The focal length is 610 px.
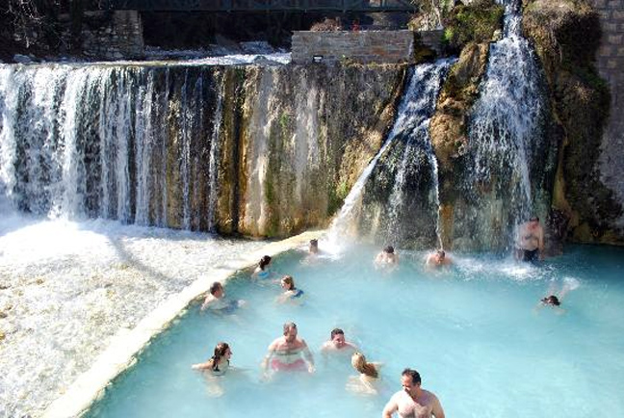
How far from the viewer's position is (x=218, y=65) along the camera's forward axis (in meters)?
11.3

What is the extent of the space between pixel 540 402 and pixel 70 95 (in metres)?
10.1

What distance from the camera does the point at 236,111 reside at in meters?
11.2

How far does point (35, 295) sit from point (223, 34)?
17.4 m

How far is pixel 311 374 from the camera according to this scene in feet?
20.9

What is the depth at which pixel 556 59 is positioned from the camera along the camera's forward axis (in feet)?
33.8

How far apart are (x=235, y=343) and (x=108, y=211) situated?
605 cm

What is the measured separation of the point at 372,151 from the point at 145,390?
5943 mm

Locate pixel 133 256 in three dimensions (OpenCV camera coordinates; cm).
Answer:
(-294, 78, 1005)

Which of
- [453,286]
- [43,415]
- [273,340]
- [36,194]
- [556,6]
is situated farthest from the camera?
[36,194]

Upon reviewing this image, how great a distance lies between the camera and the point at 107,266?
960 cm

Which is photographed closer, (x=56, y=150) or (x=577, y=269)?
(x=577, y=269)

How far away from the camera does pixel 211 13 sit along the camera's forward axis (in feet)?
75.2

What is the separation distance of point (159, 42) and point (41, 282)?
1526cm

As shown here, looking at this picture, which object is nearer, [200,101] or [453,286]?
[453,286]

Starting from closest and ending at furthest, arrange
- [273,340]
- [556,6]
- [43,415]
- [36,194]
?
[43,415] → [273,340] → [556,6] → [36,194]

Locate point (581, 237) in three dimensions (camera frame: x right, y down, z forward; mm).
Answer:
(4717, 498, 10711)

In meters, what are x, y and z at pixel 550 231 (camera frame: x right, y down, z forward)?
(3.95, 0.38, 10.14)

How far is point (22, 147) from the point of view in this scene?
1234cm

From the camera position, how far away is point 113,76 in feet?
38.3

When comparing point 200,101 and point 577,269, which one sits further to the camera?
point 200,101

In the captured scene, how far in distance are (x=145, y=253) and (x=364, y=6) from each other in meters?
13.7

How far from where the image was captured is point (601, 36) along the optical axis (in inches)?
403
